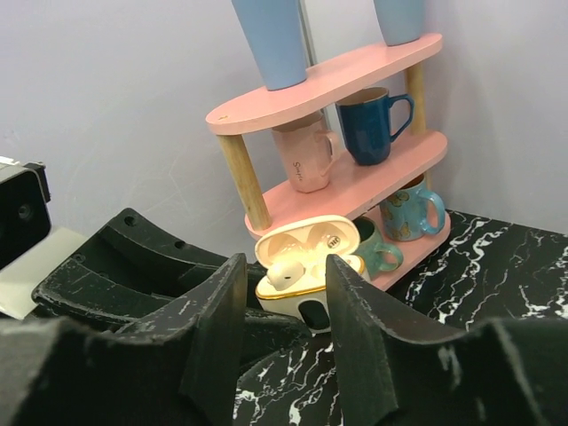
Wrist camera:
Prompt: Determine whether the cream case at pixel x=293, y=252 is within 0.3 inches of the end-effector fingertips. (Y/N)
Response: N

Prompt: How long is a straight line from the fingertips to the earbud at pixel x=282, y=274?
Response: Around 0.011 meters, I'd say.

